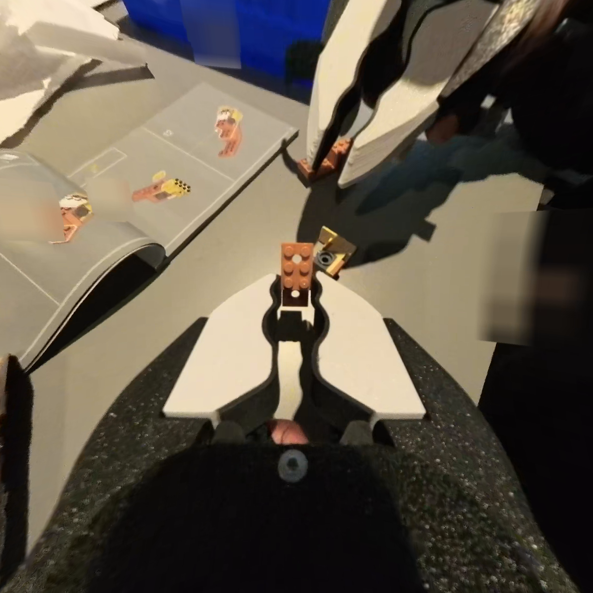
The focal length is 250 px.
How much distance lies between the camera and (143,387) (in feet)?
0.223

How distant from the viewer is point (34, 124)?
24.2 centimetres

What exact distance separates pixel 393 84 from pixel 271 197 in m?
0.127

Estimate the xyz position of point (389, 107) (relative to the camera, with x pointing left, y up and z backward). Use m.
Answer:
(-0.046, 0.094, -0.123)

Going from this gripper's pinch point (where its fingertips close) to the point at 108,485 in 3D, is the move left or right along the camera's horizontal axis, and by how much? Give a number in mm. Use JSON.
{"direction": "left", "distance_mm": 36}

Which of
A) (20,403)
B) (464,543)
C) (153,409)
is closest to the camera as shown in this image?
(464,543)

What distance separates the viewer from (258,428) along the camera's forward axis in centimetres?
15.1

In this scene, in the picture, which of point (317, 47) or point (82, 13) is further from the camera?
point (82, 13)

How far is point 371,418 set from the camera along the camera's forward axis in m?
0.062

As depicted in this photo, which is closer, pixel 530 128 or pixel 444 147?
pixel 530 128

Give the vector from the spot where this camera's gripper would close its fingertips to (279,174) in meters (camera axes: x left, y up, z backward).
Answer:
(0.015, 0.106, -0.095)

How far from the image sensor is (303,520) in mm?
42

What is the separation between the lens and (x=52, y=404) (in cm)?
15.5

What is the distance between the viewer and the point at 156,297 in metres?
0.185

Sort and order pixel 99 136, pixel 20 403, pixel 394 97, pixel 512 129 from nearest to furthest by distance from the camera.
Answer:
pixel 394 97
pixel 20 403
pixel 99 136
pixel 512 129

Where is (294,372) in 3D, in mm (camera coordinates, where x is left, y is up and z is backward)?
(1, -53, -172)

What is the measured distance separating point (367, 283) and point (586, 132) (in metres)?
0.208

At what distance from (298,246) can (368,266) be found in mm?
102

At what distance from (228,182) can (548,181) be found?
310mm

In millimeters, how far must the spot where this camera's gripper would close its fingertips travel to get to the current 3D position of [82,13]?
413

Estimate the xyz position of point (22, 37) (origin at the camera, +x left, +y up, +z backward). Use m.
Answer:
(0.243, 0.230, -0.221)

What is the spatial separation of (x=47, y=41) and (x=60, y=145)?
99 millimetres

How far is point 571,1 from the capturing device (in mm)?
134

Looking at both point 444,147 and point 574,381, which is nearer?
point 574,381

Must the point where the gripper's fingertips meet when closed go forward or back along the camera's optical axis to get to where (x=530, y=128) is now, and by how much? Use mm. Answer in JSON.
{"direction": "forward", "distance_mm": 76}

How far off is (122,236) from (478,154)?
13.45 inches

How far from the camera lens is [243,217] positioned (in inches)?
8.54
